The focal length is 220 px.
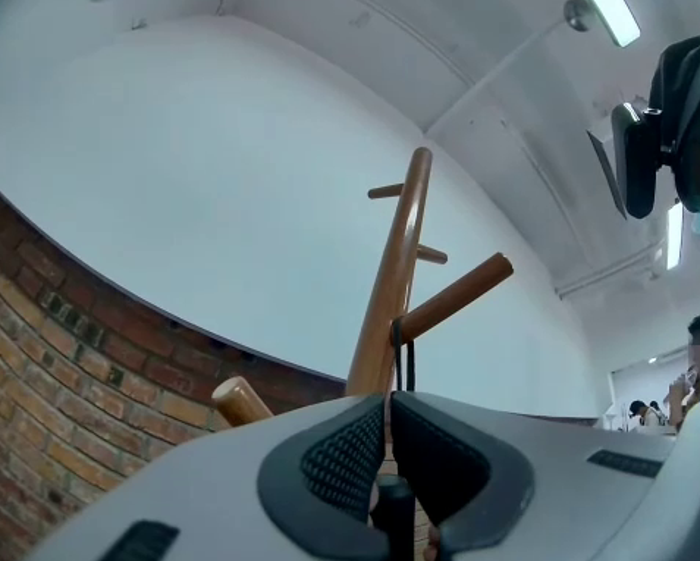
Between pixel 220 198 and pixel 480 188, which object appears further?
pixel 480 188

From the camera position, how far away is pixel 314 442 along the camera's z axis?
6.5cm

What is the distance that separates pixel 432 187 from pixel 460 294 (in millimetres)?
1215

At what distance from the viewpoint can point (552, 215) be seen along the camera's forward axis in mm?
1617

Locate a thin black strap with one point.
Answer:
(398, 354)

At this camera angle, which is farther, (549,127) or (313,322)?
(549,127)

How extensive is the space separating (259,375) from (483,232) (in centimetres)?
147.5

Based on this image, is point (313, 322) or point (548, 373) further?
point (548, 373)

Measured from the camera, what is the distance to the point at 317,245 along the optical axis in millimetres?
603

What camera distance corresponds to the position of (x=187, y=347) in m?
0.46

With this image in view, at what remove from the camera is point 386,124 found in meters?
1.19

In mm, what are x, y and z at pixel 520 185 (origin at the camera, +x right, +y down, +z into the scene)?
(1484, -875, 1550)

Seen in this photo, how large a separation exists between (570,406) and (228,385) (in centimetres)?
243.0

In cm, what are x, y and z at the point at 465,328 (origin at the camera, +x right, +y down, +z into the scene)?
(46.7, 19.4, 80.8)

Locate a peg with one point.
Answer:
[455, 297]

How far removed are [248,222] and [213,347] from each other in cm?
31.0

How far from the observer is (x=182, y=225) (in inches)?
17.40

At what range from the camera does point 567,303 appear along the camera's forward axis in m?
2.14

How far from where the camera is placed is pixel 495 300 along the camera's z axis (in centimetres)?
103.8
